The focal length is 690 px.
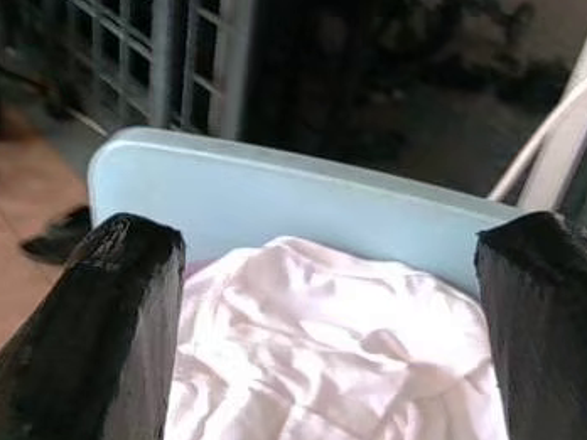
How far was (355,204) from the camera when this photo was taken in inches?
18.16

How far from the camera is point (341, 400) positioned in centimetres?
39.6

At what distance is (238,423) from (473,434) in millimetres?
132

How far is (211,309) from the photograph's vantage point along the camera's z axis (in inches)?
17.82

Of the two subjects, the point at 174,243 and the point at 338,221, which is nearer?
the point at 174,243

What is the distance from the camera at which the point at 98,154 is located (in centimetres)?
49.5

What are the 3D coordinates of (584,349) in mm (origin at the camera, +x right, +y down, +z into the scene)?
(29, 13, 70)

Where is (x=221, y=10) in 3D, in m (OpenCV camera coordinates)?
(-0.118, -0.343, 1.107)

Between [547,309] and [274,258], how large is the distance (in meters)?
0.395

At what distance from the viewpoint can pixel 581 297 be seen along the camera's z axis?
73 mm

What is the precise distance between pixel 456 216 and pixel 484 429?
5.17 inches

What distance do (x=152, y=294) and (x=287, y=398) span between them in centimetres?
32.7

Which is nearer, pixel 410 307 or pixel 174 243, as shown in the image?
pixel 174 243

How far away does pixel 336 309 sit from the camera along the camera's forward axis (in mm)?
458

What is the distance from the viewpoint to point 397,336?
446mm

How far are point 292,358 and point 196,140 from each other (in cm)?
16.7

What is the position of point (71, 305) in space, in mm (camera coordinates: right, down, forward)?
(-23, 9, 72)

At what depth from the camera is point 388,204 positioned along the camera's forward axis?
0.456 meters

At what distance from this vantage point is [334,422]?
15.04 inches

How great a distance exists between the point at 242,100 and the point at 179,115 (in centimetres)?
18.4
